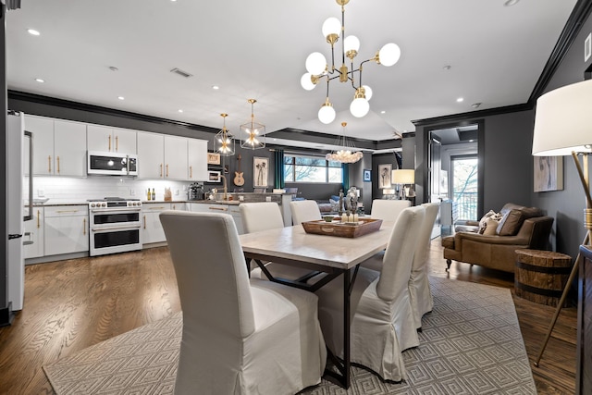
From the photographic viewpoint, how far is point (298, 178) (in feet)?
33.1

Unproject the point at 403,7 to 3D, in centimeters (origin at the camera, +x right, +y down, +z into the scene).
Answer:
(87, -153, 225)

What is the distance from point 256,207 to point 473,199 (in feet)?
27.7

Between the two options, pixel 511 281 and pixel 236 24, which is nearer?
pixel 236 24

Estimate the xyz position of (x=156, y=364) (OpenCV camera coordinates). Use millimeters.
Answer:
(-863, 1033, 1729)

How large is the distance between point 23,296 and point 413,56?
4768mm

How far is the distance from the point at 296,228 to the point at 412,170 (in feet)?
15.1

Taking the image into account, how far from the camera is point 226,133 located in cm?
530

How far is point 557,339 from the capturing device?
78.9 inches

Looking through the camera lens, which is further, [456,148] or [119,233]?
[456,148]

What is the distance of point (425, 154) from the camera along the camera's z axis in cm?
590

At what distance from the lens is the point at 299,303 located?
4.70ft

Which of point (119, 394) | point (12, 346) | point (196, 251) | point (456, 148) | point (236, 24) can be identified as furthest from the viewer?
point (456, 148)

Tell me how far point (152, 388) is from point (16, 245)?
2.01 meters

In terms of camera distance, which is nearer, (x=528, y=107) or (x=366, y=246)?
(x=366, y=246)

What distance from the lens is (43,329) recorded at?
85.2 inches

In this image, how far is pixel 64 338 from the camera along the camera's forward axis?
2051 mm

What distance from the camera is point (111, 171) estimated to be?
15.9 ft

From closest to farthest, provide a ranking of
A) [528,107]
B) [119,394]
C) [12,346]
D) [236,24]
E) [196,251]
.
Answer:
[196,251], [119,394], [12,346], [236,24], [528,107]

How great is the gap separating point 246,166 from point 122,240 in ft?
12.1

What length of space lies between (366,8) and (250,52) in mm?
1295

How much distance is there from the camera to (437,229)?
6.40 meters

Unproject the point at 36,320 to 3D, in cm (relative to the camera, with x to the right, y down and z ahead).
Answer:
(-216, 102, 232)
